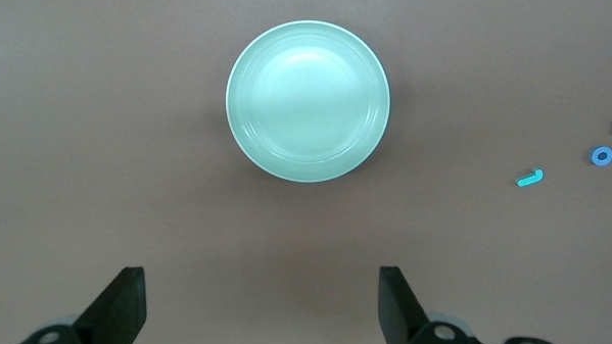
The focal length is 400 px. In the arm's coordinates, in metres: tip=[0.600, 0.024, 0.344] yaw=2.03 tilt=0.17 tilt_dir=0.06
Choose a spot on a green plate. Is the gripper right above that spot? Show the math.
Green plate: at (309, 102)
Going straight down, the gripper lands at: (298, 108)
Offset right in the image ≈ 0.013 m
Offset up in the image ≈ 0.007 m
Image right, in the arm's axes = (cos(yaw), sin(yaw)) = (cos(2.03), sin(2.03)) = (-0.443, 0.896)
Image up, in the arm's axes = (-sin(yaw), cos(yaw)) = (-0.896, -0.443)
Move = offset right × image right + offset up × image up = 0.013 × (-0.443, 0.896) + 0.007 × (-0.896, -0.443) = (-0.012, 0.009) m
New position = tip + move = (0.600, 0.024) + (-0.012, 0.009) = (0.588, 0.033) m
Length of the move = √((-0.012)² + 0.009²) = 0.015 m
Lined up (within 0.02 m)? 0.015 < 0.02, so yes
